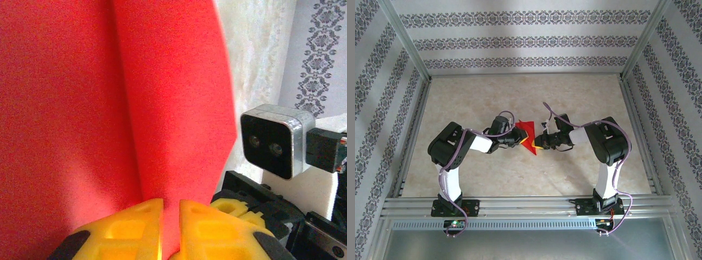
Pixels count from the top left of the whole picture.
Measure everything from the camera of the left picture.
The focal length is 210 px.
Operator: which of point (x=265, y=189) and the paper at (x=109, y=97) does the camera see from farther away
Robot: point (x=265, y=189)
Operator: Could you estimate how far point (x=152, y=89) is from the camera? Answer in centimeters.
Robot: 8 cm
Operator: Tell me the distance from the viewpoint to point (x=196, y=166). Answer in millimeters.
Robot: 103 mm
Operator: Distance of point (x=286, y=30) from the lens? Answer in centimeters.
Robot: 44 cm
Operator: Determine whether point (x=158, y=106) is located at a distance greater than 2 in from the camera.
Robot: yes
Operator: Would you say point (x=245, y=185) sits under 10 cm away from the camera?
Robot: no
